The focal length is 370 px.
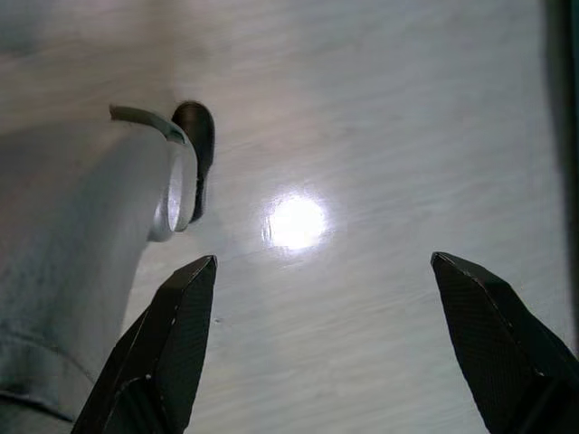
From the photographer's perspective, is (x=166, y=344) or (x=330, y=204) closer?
(x=166, y=344)

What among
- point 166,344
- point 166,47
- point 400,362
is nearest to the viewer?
point 166,344

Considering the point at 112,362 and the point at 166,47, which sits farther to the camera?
the point at 166,47

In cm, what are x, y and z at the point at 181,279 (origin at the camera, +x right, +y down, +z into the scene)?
(-2.8, 1.8, 9.6)

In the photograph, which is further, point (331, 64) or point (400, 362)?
point (400, 362)

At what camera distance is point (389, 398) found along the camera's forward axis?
0.758 m

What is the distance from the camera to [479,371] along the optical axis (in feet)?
0.277

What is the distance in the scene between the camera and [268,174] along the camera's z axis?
588mm

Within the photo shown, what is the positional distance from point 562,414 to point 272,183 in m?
0.532

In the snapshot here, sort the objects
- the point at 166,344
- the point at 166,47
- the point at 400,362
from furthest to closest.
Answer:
the point at 400,362 > the point at 166,47 > the point at 166,344

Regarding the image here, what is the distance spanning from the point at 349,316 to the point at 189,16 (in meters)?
0.550

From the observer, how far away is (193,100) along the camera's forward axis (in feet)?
1.761

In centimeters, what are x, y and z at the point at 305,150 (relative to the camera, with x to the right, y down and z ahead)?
(2.5, -9.7, 58.7)

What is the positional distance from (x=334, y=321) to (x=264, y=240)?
20.1cm

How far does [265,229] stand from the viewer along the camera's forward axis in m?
0.601

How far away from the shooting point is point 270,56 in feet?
1.796

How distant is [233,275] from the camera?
61.2 cm

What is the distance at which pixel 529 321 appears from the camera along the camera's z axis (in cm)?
7.6

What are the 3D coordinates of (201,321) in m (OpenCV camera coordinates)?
(-0.023, 0.029, 0.095)

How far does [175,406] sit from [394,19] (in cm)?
61.7

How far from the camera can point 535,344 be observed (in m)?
0.071

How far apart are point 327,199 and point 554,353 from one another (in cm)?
54.1

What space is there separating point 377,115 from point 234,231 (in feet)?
0.972
